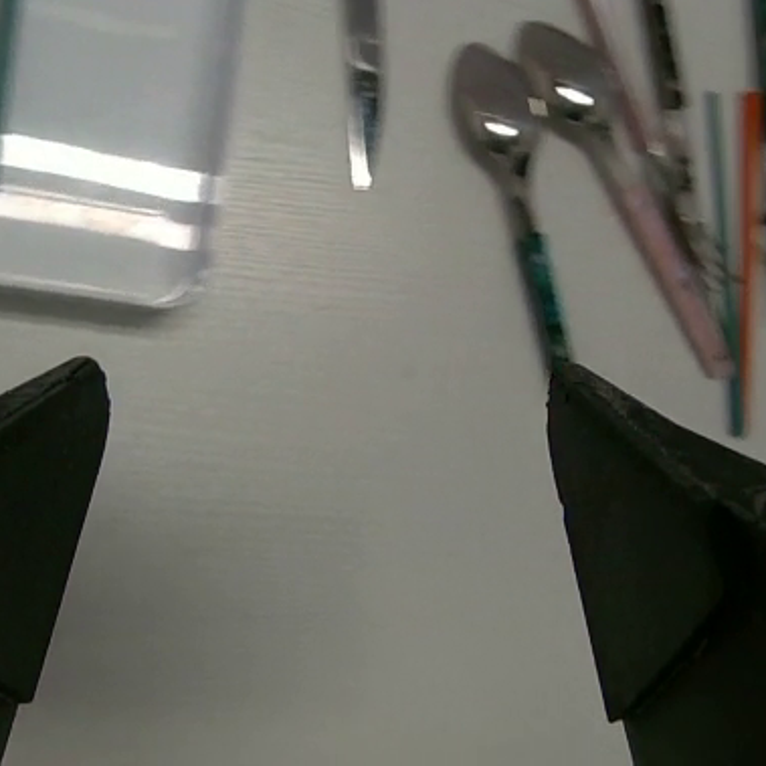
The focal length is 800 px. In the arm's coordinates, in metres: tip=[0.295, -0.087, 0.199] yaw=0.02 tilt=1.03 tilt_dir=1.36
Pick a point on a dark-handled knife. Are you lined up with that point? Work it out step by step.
Dark-handled knife: at (360, 7)
Going straight down, the gripper lands at: (182, 374)
Gap right in the image: about 0.076 m
Gap up in the image: about 0.168 m
Image right, in the arm's axes = (cos(yaw), sin(yaw)) = (cos(0.02), sin(0.02)) = (1.000, 0.020)
Image up, in the arm's axes = (-sin(yaw), cos(yaw)) = (-0.020, 1.000)
Move = gap right * image right + gap up * image up = 0.076 * (1.000, 0.020) + 0.168 * (-0.020, 1.000) = (0.073, 0.170) m
Goal = tip + move = (0.295, -0.087) + (0.073, 0.170) = (0.368, 0.083) m
Distance to move = sqrt(0.073^2 + 0.170^2) = 0.185 m
Lined up (within 0.02 m)? 0.185 >= 0.02, so no
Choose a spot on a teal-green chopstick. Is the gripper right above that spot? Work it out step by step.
Teal-green chopstick: at (728, 312)
Going straight down, the gripper lands at: (182, 374)
Gap right in the image: about 0.290 m
Gap up in the image: about 0.032 m
Image right, in the arm's axes = (cos(yaw), sin(yaw)) = (cos(0.02), sin(0.02)) = (1.000, 0.020)
Image up, in the arm's axes = (-sin(yaw), cos(yaw)) = (-0.020, 1.000)
Move = gap right * image right + gap up * image up = 0.290 * (1.000, 0.020) + 0.032 * (-0.020, 1.000) = (0.289, 0.038) m
Goal = tip + move = (0.295, -0.087) + (0.289, 0.038) = (0.584, -0.049) m
Distance to move = sqrt(0.289^2 + 0.038^2) = 0.291 m
Lined up (within 0.02 m)? 0.291 >= 0.02, so no
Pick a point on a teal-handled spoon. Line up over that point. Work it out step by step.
Teal-handled spoon: at (500, 124)
Going straight down, the gripper lands at: (182, 374)
Gap right in the image: about 0.144 m
Gap up in the image: about 0.117 m
Image right, in the arm's axes = (cos(yaw), sin(yaw)) = (cos(0.02), sin(0.02)) = (1.000, 0.020)
Image up, in the arm's axes = (-sin(yaw), cos(yaw)) = (-0.020, 1.000)
Move = gap right * image right + gap up * image up = 0.144 * (1.000, 0.020) + 0.117 * (-0.020, 1.000) = (0.142, 0.120) m
Goal = tip + move = (0.295, -0.087) + (0.142, 0.120) = (0.437, 0.033) m
Distance to move = sqrt(0.142^2 + 0.120^2) = 0.186 m
Lined up before moving (within 0.02 m)? 0.186 >= 0.02, so no
